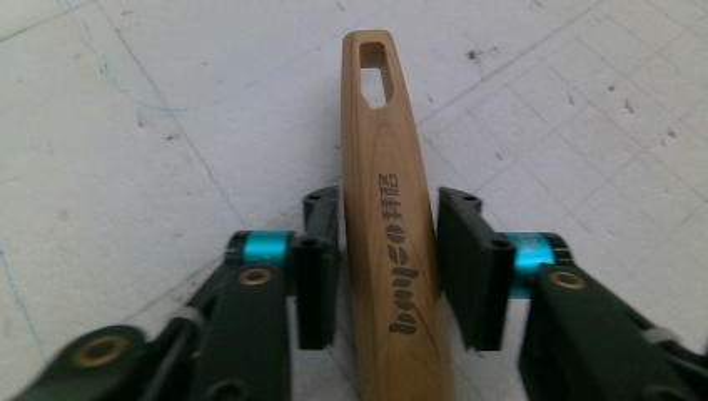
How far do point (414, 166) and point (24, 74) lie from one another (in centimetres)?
15.7

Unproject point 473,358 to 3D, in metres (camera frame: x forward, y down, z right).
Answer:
(0.103, 0.045, 0.034)

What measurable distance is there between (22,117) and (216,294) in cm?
12.3

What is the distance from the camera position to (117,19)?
0.491 ft

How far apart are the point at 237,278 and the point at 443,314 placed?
0.145ft

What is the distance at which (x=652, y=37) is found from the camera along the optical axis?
0.478 ft

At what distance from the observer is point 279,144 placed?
12.8 centimetres

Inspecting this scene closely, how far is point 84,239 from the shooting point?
0.379 ft

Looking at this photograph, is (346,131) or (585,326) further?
(346,131)

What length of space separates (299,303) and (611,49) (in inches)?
6.17

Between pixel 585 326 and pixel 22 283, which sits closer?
pixel 585 326

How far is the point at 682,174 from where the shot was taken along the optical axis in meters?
0.123

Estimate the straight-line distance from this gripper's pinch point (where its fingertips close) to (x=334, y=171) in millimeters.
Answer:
26

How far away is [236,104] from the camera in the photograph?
0.134 meters

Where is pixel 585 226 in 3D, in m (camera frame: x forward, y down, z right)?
(0.117, 0.008, 0.075)

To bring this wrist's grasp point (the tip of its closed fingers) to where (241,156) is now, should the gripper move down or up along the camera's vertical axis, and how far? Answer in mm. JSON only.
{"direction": "up", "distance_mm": 23}

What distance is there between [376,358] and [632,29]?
16.7cm

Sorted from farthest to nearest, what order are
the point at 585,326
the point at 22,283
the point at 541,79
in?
the point at 541,79 → the point at 22,283 → the point at 585,326

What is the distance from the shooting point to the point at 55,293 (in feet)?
0.359

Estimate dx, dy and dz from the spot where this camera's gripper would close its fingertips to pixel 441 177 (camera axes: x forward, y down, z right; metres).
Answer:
(0.010, -0.015, 0.020)

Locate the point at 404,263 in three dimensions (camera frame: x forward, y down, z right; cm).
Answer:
(7.8, 1.3, 1.1)

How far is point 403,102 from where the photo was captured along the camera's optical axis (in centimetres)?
9.2

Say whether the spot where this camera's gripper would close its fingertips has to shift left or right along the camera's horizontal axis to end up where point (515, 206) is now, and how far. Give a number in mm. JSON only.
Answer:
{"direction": "right", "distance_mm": 44}

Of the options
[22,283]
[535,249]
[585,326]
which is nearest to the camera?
[585,326]

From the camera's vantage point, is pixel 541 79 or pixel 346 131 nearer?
pixel 346 131

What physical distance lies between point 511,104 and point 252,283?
0.374 ft

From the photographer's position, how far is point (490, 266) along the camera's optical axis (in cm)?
6.8
